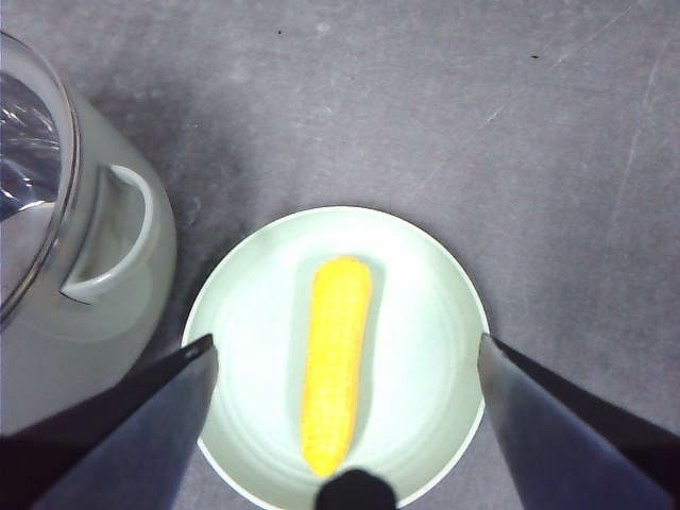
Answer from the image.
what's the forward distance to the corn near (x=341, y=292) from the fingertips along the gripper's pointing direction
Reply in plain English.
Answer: The forward offset of the corn near (x=341, y=292) from the gripper's fingertips along the gripper's pointing direction is 164 millimetres.
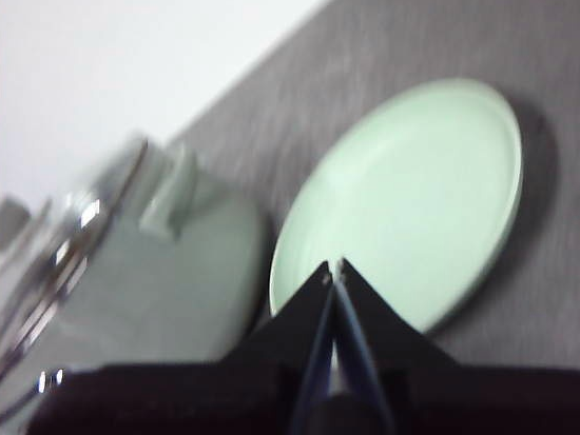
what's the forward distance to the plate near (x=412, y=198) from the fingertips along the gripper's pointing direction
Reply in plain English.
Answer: The forward offset of the plate near (x=412, y=198) from the gripper's fingertips along the gripper's pointing direction is 175 millimetres.
